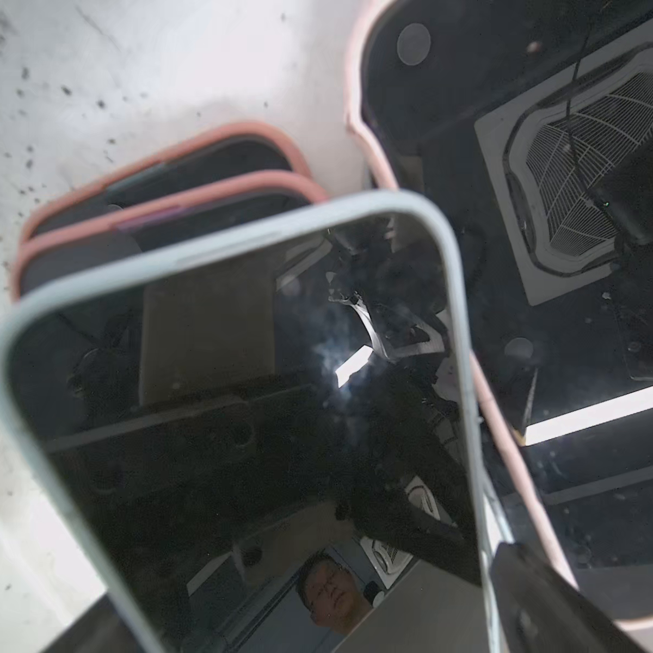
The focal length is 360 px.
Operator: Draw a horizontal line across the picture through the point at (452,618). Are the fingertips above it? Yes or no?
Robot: yes
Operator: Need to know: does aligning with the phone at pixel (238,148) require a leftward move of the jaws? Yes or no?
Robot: yes
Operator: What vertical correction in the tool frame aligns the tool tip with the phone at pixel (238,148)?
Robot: up 8.7cm
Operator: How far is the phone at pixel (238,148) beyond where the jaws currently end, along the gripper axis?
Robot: approximately 2.8cm
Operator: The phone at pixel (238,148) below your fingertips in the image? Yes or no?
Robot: no
